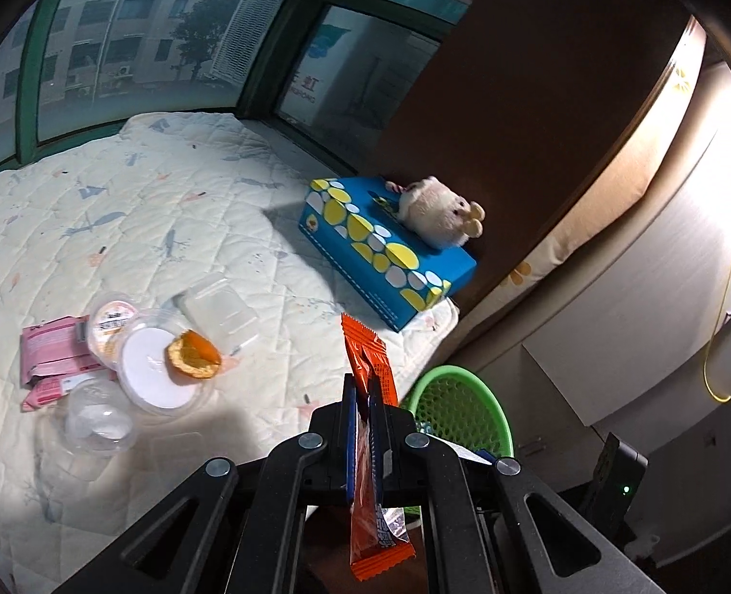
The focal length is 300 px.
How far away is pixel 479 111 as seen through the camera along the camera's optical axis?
0.357 m

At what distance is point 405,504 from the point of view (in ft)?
0.207

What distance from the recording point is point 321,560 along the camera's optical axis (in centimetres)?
55.7

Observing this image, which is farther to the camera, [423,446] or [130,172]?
[130,172]

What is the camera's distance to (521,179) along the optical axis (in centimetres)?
36.8

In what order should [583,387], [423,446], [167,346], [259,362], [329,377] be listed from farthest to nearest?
[583,387]
[329,377]
[259,362]
[167,346]
[423,446]

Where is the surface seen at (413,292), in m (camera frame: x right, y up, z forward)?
(0.055, 0.006, 0.334)

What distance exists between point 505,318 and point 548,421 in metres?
0.375

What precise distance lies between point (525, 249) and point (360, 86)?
85.7 centimetres

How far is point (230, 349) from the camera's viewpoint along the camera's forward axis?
265 millimetres

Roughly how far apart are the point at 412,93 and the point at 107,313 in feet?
1.633

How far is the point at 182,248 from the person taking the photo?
311mm

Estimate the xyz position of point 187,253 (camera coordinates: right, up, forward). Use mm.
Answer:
(-215, 55, 310)

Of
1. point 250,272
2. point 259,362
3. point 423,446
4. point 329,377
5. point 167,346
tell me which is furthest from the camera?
point 250,272

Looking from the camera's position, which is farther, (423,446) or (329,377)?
(329,377)

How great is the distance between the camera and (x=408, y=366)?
0.359 m

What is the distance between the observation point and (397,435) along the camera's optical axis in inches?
3.30

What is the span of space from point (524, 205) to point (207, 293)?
0.432m

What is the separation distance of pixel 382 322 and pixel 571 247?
0.565 meters

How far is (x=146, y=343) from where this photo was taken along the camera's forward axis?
0.199 m

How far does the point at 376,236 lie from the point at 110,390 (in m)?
0.327

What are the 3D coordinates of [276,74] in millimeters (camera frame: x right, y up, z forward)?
(-236, 611, 611)

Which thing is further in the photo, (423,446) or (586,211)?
(586,211)
